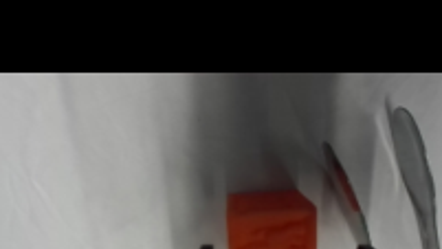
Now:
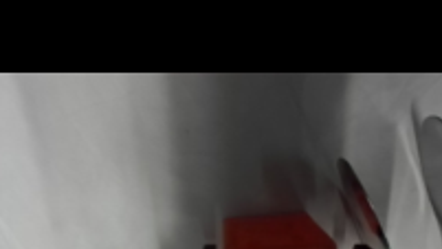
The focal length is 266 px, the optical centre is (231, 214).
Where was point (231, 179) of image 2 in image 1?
[234, 160]
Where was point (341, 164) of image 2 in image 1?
[325, 147]
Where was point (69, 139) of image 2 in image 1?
[102, 125]
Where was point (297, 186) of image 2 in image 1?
[290, 166]
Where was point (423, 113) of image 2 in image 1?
[393, 105]
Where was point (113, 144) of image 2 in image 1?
[138, 129]
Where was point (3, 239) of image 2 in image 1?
[45, 207]
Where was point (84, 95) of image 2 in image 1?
[116, 89]
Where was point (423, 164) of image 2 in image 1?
[396, 148]
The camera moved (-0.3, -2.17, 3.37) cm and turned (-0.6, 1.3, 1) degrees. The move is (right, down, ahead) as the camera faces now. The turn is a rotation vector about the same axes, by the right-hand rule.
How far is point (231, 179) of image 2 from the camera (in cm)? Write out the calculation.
Same point in image 1: (234, 160)
Lens distortion: small
With the camera's turn undone = (234, 160) rotated by (0.6, -1.3, -1) degrees = (227, 157)
Parallax in y = 157 − 179 = -22 px
Pixels from centre = 157 − 214 = -57 px
Depth = (focal length × move down − pixels from centre × move ahead) ÷ parallax = (266 × (-2.17) − (-57) × 3.37) ÷ (-22) = (-577.22 − (-192.09)) ÷ (-22) = -385.13 ÷ (-22) = 17.5 cm
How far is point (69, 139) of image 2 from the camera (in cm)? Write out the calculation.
Same point in image 1: (102, 125)
Lens distortion: small
With the camera's turn undone = (102, 125) rotated by (0.6, -1.3, -1) degrees = (92, 123)
Parallax in x = 92 − 69 = 23 px
Pixels from centre = 92 − 231 = -139 px
Depth = (focal length × move right − pixels from centre × move ahead) ÷ parallax = (266 × (-0.3) − (-139) × 3.37) ÷ 23 = (-79.8 − (-468.43)) ÷ 23 = 388.63 ÷ 23 = 16.9 cm
